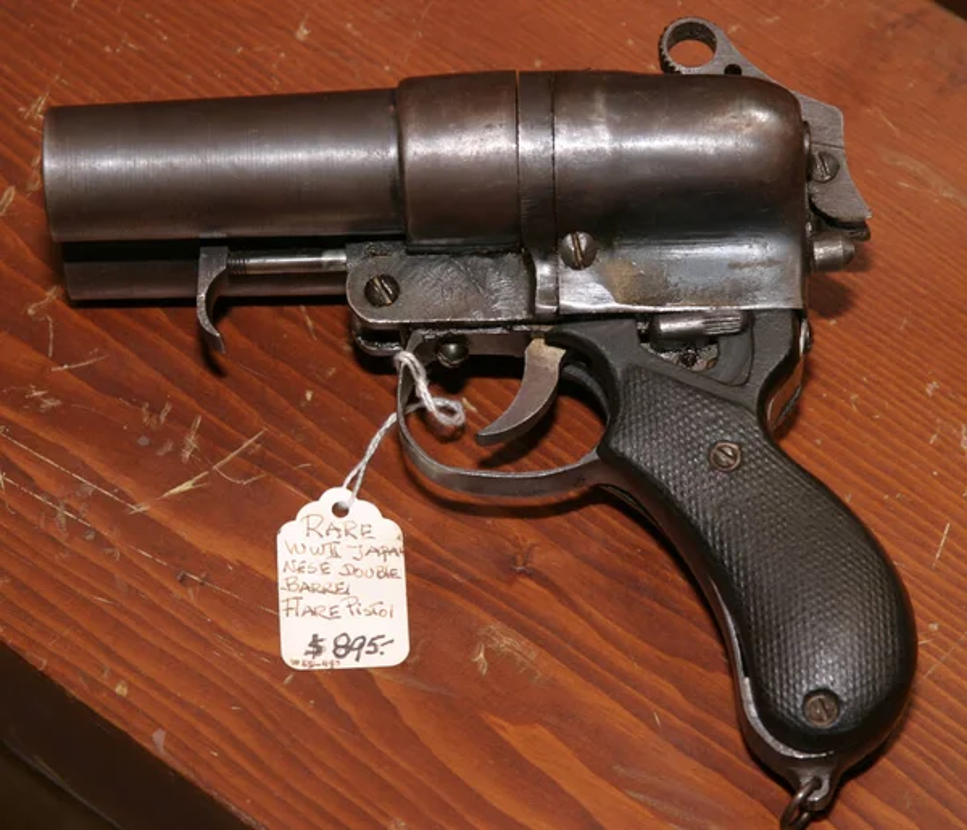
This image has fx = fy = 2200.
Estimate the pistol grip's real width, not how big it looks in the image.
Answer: 38 millimetres
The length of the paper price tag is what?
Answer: 47 millimetres
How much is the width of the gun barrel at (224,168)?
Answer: 33 millimetres
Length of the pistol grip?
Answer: 117 millimetres
